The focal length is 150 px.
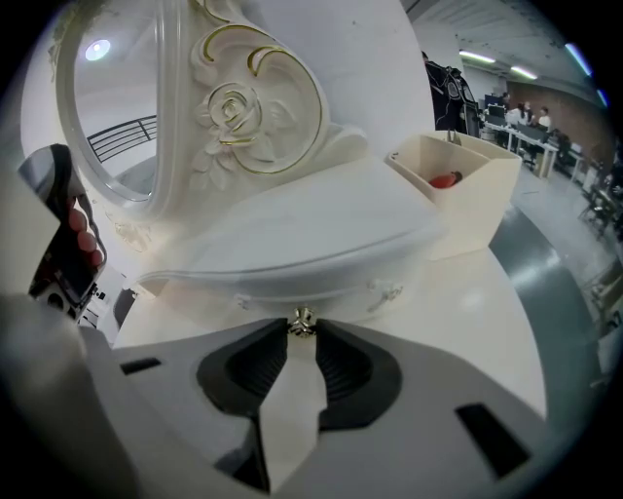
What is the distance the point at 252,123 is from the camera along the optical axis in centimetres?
11.4

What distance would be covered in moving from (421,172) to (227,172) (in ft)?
0.835

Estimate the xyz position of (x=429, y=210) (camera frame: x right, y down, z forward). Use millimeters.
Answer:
(64, -20, 63)

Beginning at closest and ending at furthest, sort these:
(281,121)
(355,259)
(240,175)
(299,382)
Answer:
(355,259) < (299,382) < (281,121) < (240,175)

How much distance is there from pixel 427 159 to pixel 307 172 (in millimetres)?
152

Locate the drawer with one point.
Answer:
(321, 286)

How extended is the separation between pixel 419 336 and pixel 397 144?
0.212m

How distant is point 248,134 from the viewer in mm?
122

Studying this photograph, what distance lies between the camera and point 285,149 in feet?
0.465

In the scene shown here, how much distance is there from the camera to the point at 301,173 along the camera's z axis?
158 mm

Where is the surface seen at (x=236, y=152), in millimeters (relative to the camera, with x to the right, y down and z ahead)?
(-84, -113, 144)

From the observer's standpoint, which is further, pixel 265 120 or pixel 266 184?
pixel 266 184

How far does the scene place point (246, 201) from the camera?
0.184 m

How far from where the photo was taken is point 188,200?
0.648ft

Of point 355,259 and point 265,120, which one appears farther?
point 265,120

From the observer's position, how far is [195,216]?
22.0 cm

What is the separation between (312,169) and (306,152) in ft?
0.064

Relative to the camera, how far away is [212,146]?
142 mm
